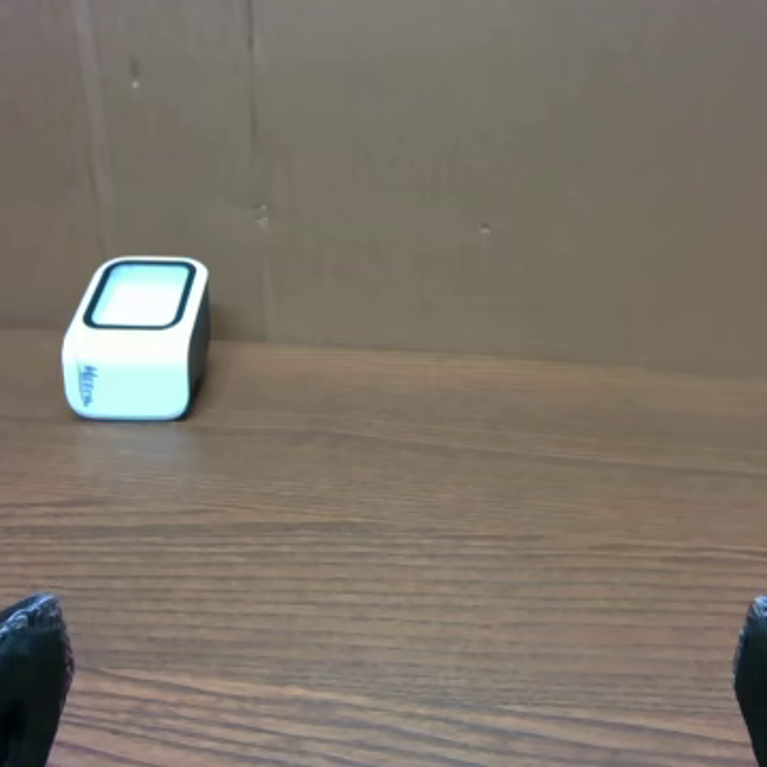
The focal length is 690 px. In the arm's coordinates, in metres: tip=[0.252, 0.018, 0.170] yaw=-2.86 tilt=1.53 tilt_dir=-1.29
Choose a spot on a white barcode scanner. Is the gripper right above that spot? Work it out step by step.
White barcode scanner: pixel (137, 339)
Where the gripper would land: below the picture
Gap right in the picture ≈ -0.185 m
Gap up in the picture ≈ 0.378 m
Picture right, in the arm's axes = (cos(yaw), sin(yaw)) = (cos(-2.86), sin(-2.86)) = (-0.961, -0.278)
Picture up, in the arm's axes = (-sin(yaw), cos(yaw)) = (0.278, -0.961)
Move = gap right × picture right + gap up × picture up = -0.185 × (-0.961, -0.278) + 0.378 × (0.278, -0.961) = (0.283, -0.312) m
New position = tip + move = (0.252, 0.018) + (0.283, -0.312) = (0.535, -0.294) m
Distance to move = √(0.283² + (-0.312)²) = 0.421 m
Lined up (within 0.02 m)? 0.421 ≥ 0.02, so no
